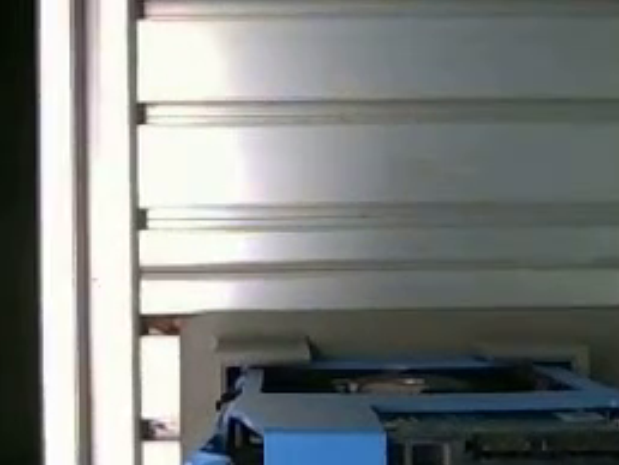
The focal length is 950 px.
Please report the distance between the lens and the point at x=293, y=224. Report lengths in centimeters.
35.8 cm
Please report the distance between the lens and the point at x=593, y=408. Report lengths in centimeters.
23.3 cm
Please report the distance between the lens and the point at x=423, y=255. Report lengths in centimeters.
36.0 cm
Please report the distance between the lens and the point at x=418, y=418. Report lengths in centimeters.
22.4 cm
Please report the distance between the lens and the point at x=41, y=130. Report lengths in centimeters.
35.5 cm
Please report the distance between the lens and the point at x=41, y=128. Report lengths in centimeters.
35.5 cm
